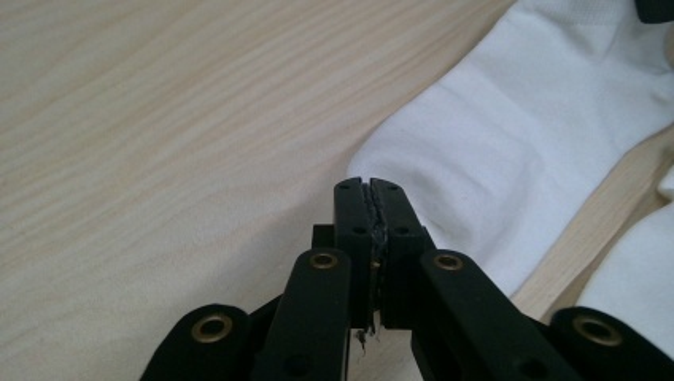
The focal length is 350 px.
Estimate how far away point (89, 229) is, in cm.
12.3
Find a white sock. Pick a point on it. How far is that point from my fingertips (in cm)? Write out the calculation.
Where the fingertips would meet: pixel (368, 210), depth ≈ 11.2 cm
White sock: pixel (499, 148), depth ≈ 14.8 cm
Forward = object depth - fingertip depth = 14.8 - 11.2 = 3.6 cm
Right of the fingertips ≈ 6.0 cm
Down from the fingertips ≈ -2.5 cm
Distance = sqrt(forward^2 + right^2 + down^2) = sqrt(3.6^2 + 6.0^2 + (-2.5)^2) = 7.4 cm
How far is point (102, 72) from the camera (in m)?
0.15
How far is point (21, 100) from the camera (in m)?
0.14
